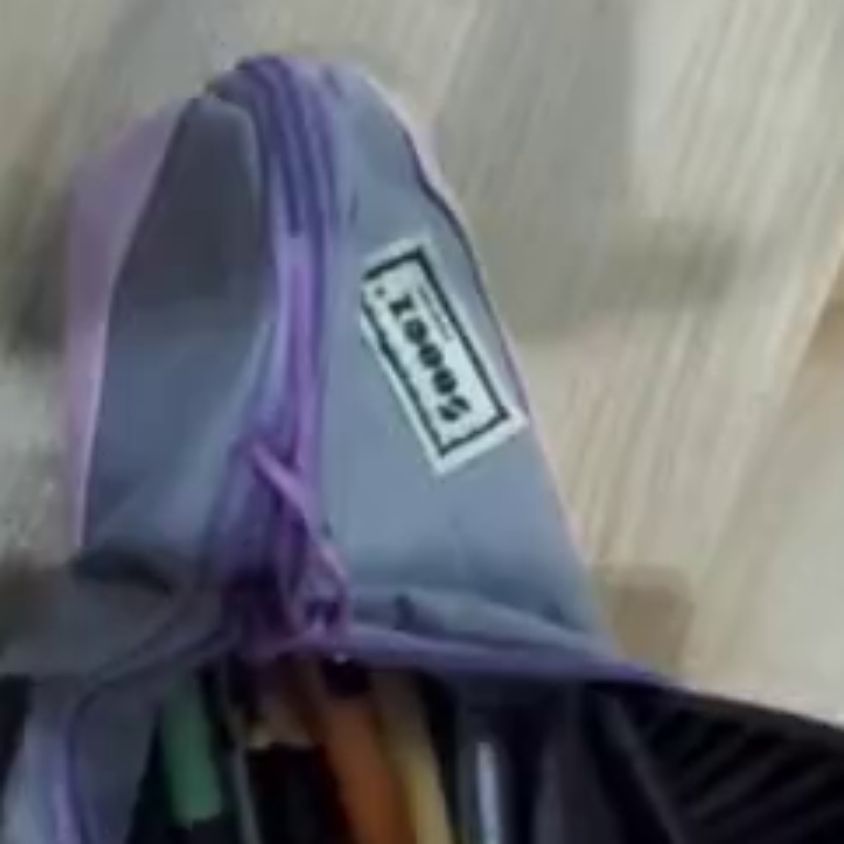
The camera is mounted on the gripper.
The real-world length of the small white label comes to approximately 4.0 cm.
